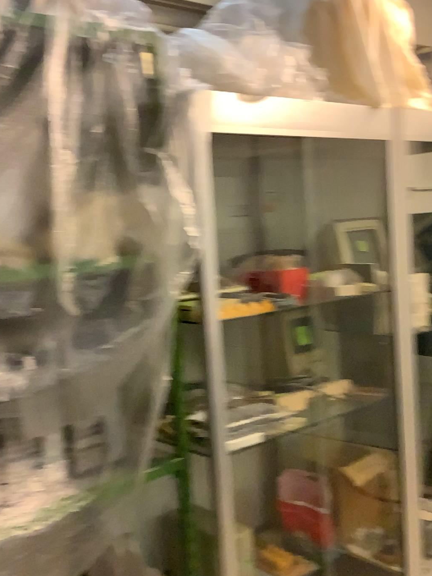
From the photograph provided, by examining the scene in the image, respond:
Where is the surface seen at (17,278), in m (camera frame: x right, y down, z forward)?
(-0.49, -0.02, 1.68)

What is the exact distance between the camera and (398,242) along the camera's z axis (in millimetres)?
2849

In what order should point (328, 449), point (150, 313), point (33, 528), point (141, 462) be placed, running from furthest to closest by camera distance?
point (328, 449)
point (141, 462)
point (150, 313)
point (33, 528)

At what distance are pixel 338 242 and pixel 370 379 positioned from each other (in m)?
1.06

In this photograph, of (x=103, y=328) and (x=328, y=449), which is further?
(x=328, y=449)

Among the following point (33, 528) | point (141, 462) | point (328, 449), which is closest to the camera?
point (33, 528)

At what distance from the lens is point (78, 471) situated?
1956mm

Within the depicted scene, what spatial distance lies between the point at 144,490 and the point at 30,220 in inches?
40.8

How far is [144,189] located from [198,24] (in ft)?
3.03

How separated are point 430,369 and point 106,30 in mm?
2570

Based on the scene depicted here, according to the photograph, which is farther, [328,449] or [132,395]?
[328,449]

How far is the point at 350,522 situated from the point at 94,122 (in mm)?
2000

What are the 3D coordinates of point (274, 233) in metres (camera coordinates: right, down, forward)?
(0.30, -0.28, 3.44)

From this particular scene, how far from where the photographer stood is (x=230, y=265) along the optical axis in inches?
114

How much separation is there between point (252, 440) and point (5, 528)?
77 centimetres

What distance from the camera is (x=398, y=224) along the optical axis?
2.84m

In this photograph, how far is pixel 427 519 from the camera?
3.20 m

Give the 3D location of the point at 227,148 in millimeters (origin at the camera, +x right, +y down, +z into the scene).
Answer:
(49, -611, 2942)

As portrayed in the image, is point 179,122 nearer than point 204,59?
Yes

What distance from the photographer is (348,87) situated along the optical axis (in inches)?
102

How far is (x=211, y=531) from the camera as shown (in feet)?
8.60

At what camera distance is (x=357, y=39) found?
270cm

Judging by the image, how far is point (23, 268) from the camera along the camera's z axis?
5.68 ft
